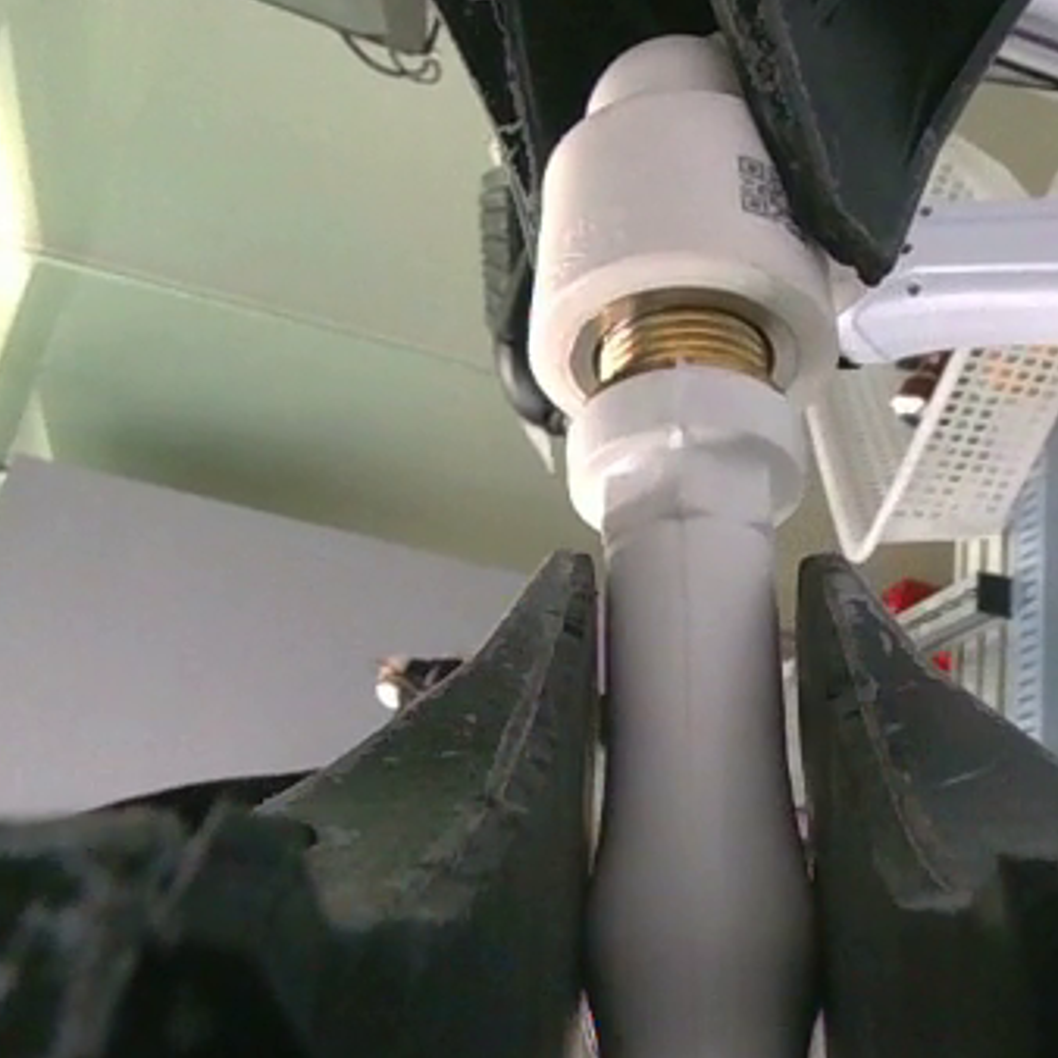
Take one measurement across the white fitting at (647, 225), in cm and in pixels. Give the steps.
Physical span: about 2.9 cm
Opposite edges: (543, 233), (787, 216)
Span in the image = sqrt((787 - 543)^2 + (233 - 216)^2) = 245 px
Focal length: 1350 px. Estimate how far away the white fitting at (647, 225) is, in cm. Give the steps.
Distance from the camera = focal length * physical span / span in the image = 1350 * 2.9 / 245 = 16.0 cm
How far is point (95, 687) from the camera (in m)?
1.890
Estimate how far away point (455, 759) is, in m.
0.086
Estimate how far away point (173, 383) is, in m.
1.950
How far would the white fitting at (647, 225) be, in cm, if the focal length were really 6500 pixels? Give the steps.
Distance from the camera = focal length * physical span / span in the image = 6500 * 2.9 / 245 = 76.9 cm
